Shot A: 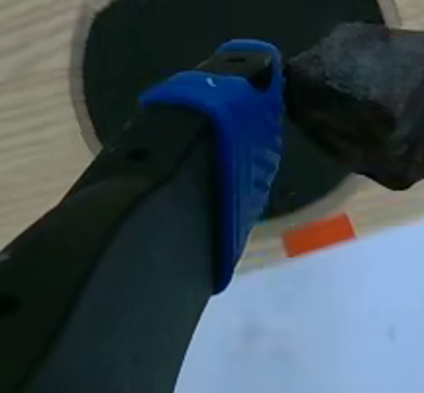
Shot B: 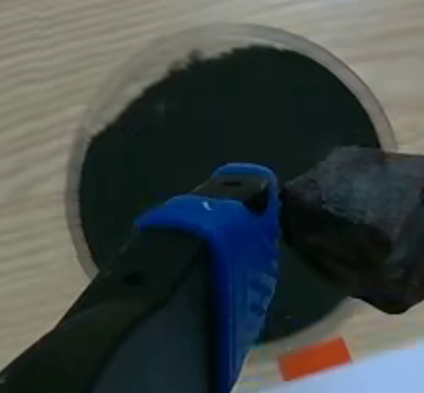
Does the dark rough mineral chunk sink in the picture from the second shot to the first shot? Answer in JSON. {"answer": "no"}
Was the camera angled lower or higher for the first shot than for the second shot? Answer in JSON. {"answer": "lower"}
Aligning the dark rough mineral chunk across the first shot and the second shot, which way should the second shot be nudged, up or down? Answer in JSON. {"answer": "up"}
